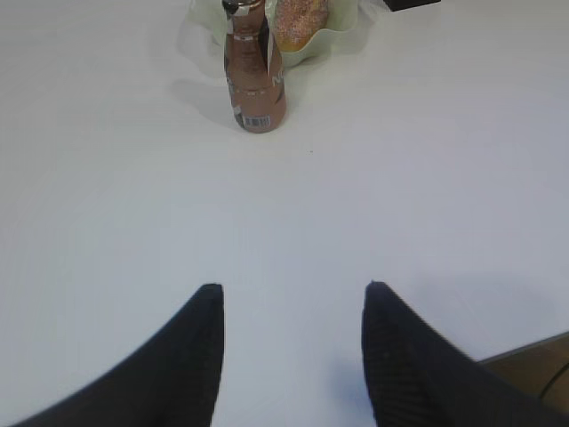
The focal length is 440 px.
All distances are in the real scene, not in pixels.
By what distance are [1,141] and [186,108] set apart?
0.676 ft

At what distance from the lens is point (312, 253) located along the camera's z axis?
0.378 m

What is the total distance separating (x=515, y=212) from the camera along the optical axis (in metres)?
0.388

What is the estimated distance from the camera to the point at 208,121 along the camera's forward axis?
486 millimetres

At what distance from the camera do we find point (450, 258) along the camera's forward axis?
365 millimetres

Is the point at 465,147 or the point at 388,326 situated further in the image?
the point at 465,147

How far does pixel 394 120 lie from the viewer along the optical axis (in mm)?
467

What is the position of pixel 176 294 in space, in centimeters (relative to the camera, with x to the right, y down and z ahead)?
(-9.0, 7.9, 36.5)

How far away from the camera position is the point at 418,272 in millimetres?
360

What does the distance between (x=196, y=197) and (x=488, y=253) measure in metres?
0.265

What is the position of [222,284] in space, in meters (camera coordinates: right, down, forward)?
(-0.052, 0.071, 0.367)

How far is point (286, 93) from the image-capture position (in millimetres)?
505

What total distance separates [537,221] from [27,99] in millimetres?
566

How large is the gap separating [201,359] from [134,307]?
11.53 inches

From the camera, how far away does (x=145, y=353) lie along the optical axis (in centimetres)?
8.3

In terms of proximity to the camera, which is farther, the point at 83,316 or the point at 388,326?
the point at 83,316

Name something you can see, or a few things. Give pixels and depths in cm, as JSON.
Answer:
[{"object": "coffee", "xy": [254, 81], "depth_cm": 41.2}]
